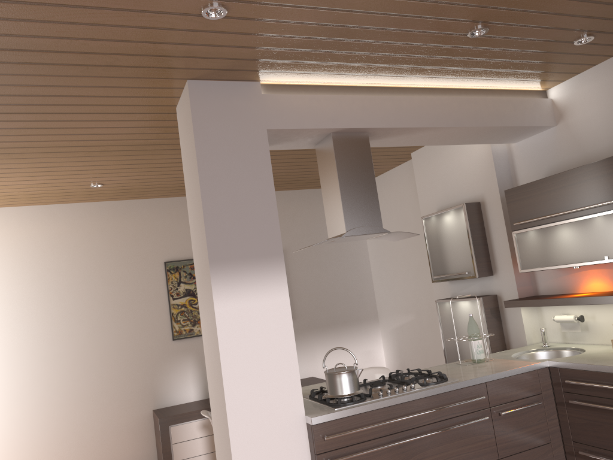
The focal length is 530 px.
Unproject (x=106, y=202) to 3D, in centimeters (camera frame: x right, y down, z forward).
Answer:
(-201, -27, 533)

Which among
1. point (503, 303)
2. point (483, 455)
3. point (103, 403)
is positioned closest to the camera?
point (483, 455)

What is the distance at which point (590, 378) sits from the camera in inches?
118

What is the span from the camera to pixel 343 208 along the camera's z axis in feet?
10.1

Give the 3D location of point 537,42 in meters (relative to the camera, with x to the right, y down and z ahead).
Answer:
(1.27, -1.03, 2.92)

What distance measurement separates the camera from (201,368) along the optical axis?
5.42 metres

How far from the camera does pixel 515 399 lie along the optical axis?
123 inches

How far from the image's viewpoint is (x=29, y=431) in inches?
188

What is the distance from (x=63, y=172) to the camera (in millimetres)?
4131

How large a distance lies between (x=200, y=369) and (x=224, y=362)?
2989 mm

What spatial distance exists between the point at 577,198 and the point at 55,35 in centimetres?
296

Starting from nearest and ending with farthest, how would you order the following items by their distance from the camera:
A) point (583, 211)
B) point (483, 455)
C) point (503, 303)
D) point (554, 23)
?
point (554, 23)
point (483, 455)
point (583, 211)
point (503, 303)

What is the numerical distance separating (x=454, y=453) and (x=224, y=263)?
64.5 inches

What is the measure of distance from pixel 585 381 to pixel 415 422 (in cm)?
103

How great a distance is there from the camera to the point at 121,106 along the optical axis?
3.00m

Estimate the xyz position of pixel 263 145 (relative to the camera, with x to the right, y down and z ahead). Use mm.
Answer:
(-235, -455, 2871)

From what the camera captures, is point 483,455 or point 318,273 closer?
point 483,455

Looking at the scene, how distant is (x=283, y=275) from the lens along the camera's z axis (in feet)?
9.17

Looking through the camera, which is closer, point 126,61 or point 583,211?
point 126,61

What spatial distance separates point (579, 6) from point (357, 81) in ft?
3.87

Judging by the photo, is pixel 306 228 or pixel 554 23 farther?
pixel 306 228

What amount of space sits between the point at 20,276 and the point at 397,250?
3752 mm

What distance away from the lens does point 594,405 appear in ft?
9.65
